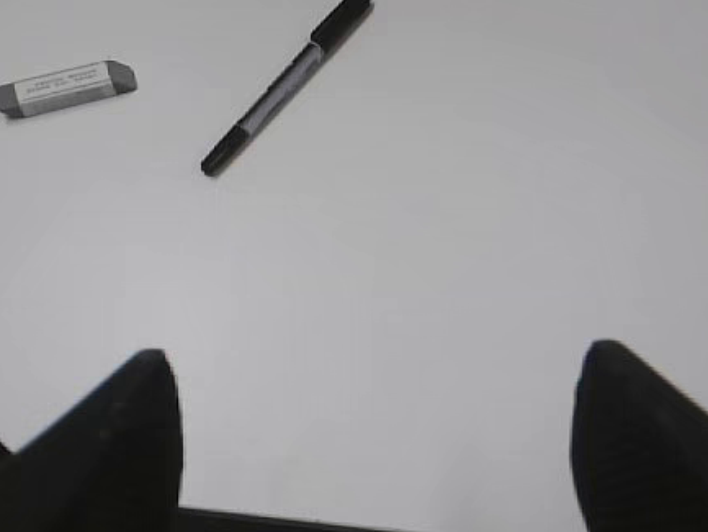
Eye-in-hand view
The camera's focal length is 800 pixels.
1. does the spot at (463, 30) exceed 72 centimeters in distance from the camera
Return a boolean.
False
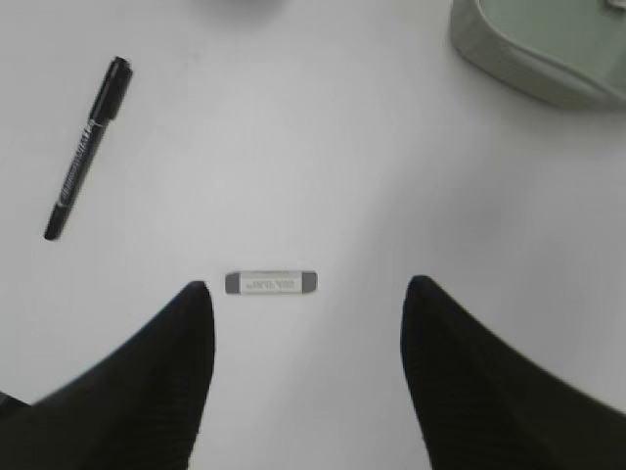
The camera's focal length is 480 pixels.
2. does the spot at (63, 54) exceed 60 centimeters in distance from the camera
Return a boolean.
False
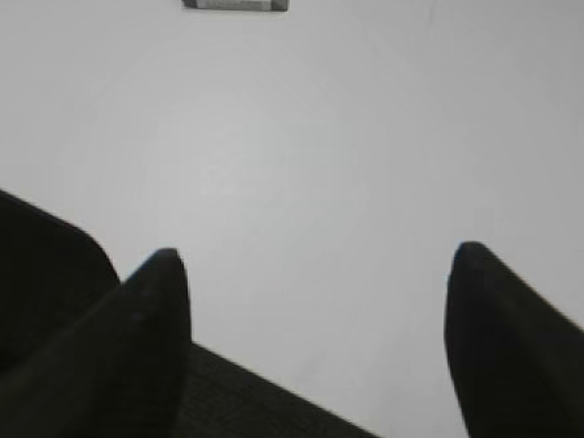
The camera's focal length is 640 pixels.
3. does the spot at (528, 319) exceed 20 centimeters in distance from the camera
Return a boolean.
False
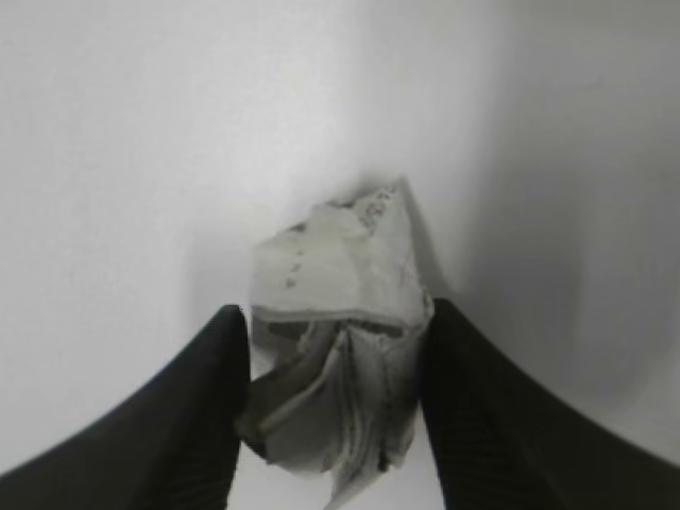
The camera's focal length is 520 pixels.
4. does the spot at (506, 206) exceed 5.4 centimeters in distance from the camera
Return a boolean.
True
